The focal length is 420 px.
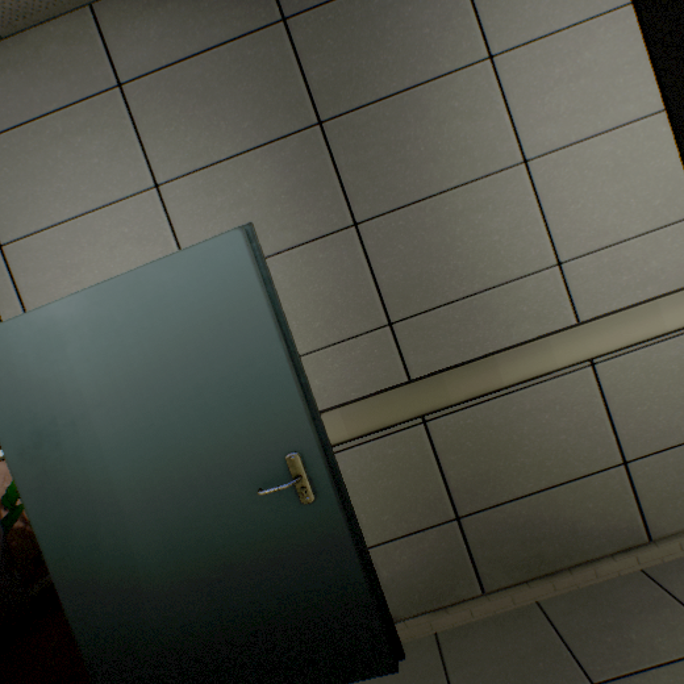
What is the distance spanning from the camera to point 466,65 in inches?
76.5

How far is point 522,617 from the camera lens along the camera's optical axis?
1.88 metres

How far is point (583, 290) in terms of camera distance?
194 cm

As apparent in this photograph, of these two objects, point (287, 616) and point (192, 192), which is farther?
point (192, 192)

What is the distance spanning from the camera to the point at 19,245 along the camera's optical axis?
6.62ft

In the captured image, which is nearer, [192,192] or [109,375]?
[109,375]

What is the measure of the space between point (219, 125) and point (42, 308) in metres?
1.15

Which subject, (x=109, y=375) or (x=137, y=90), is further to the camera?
(x=137, y=90)

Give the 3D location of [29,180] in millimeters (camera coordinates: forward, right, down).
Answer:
(2012, -1477, -758)

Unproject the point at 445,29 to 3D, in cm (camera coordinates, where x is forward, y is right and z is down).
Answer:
(194, 46, -140)

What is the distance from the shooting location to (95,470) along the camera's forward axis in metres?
1.89

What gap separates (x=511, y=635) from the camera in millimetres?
1803

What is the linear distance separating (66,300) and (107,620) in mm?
1493

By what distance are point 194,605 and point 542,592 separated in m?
1.62

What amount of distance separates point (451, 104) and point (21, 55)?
2.01 m

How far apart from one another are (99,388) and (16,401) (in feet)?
1.38

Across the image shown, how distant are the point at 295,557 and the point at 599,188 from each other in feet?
6.98

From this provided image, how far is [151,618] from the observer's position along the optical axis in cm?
189

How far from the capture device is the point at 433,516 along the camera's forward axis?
198 cm

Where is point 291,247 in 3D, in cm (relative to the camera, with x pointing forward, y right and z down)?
(198, -24, -43)

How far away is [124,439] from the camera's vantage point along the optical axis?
1.87 meters
